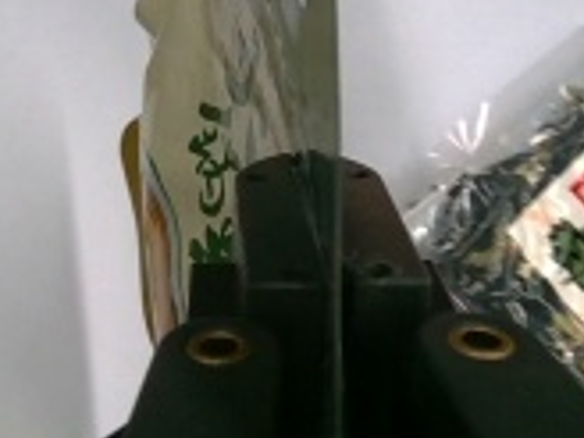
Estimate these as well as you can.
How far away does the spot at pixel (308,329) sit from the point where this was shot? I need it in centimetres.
approximately 7.9 centimetres
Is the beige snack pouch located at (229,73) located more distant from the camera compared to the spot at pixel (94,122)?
no
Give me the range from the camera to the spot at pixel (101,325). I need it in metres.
approximately 0.261 metres
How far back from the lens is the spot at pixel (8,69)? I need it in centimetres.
approximately 28.1 centimetres
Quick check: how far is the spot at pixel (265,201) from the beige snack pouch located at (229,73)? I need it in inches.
approximately 1.5 inches
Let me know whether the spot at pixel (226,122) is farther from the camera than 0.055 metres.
yes
